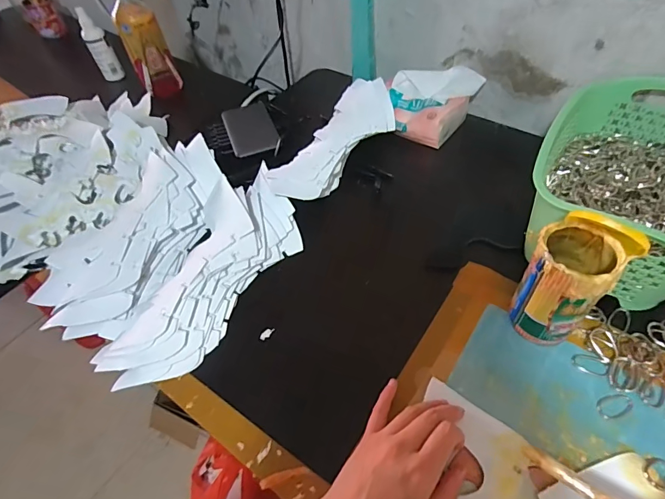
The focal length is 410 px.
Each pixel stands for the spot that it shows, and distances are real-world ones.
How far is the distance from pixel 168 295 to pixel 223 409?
0.436 ft

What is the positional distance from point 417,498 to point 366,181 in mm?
413

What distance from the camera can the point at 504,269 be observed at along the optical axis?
47.6 centimetres

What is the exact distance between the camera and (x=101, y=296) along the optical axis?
18.53 inches

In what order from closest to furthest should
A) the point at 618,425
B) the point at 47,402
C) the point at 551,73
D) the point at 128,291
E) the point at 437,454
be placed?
the point at 437,454 < the point at 618,425 < the point at 128,291 < the point at 551,73 < the point at 47,402

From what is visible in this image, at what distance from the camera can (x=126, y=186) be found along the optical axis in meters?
0.567

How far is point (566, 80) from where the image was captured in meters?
0.550

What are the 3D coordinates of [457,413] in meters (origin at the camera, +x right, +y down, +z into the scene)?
(0.113, 0.148, 0.370)

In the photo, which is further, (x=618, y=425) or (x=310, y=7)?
(x=310, y=7)

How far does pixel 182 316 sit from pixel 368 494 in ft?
0.827

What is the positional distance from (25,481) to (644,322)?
1.423m

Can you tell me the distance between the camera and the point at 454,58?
632 millimetres

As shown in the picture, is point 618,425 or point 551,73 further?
point 551,73

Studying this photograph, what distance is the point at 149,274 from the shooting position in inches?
19.67

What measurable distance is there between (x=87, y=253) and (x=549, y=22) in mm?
642

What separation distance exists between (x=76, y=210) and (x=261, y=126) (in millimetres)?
285

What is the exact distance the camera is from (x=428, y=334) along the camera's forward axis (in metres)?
0.438

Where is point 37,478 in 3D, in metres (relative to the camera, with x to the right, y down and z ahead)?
(-0.769, 0.596, 1.113)

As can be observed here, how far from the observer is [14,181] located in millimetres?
568

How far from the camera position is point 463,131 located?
66.3 centimetres

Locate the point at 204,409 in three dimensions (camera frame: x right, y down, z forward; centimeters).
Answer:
(-12.4, 15.6, 40.8)

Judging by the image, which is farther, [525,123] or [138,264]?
[525,123]

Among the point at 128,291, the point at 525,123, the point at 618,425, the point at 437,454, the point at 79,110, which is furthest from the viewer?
the point at 79,110
